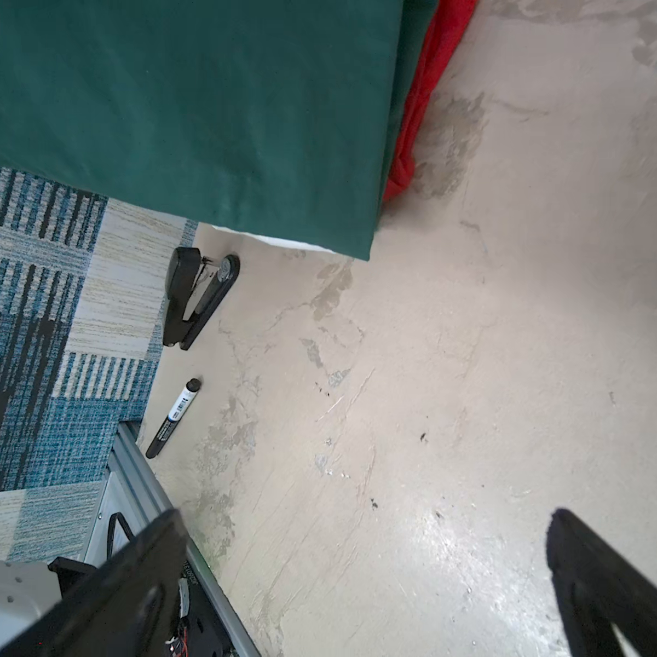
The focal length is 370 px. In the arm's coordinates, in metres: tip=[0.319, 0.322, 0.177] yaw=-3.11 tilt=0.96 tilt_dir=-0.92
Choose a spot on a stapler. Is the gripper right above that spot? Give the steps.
Stapler: pixel (190, 268)
Going straight down, the gripper lands at: (538, 477)
Error right in the picture: about -0.343 m
Error up in the picture: about 0.198 m
Picture right, in the arm's axes = (cos(yaw), sin(yaw)) = (cos(-3.11), sin(-3.11)) = (-1.000, -0.032)
Picture up, in the arm's axes = (-sin(yaw), cos(yaw)) = (0.032, -1.000)
Move = error right * picture right + error up * picture up = -0.343 * (-1.000, -0.032) + 0.198 * (0.032, -1.000) = (0.349, -0.187) m
Target = tip + move = (0.319, 0.322) + (0.349, -0.187) = (0.668, 0.135) m
Length of the move = sqrt(0.349^2 + (-0.187)^2) = 0.396 m
Lined up (within 0.02 m)? 0.396 >= 0.02, so no
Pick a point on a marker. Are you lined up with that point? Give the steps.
Marker: pixel (194, 384)
Going straight down, the gripper lands at: (538, 477)
Error right in the picture: about -0.399 m
Error up in the picture: about 0.080 m
Picture right, in the arm's axes = (cos(yaw), sin(yaw)) = (cos(-3.11), sin(-3.11)) = (-1.000, -0.032)
Picture up, in the arm's axes = (-sin(yaw), cos(yaw)) = (0.032, -1.000)
Move = error right * picture right + error up * picture up = -0.399 * (-1.000, -0.032) + 0.080 * (0.032, -1.000) = (0.402, -0.067) m
Target = tip + move = (0.319, 0.322) + (0.402, -0.067) = (0.721, 0.255) m
Length of the move = sqrt(0.402^2 + (-0.067)^2) = 0.408 m
Lined up (within 0.02 m)? 0.408 >= 0.02, so no
